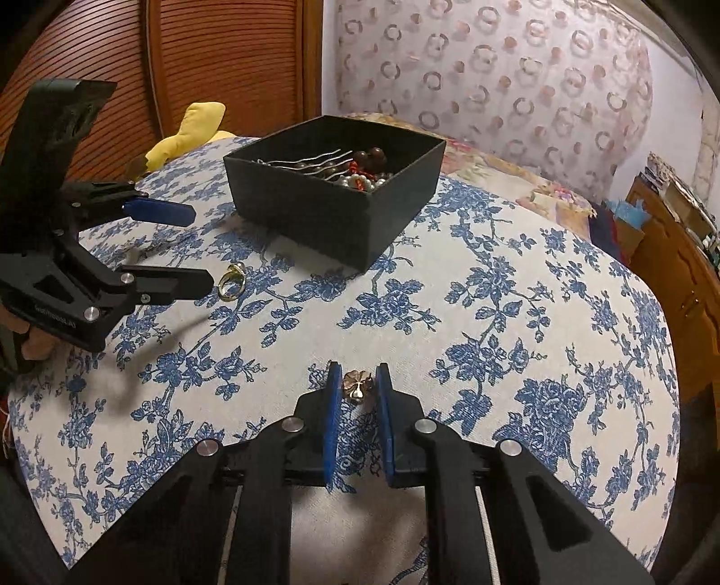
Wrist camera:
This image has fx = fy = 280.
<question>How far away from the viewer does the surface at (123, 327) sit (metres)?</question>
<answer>around 0.141 m</answer>
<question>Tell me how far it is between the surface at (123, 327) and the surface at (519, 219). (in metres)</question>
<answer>around 0.341 m</answer>
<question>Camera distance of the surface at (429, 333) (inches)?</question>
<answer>around 5.8 in</answer>
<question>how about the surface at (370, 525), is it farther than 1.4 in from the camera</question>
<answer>yes</answer>
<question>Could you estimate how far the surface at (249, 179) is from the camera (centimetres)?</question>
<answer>around 16.9 cm</answer>
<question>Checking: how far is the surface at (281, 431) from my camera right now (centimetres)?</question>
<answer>around 7.4 cm</answer>
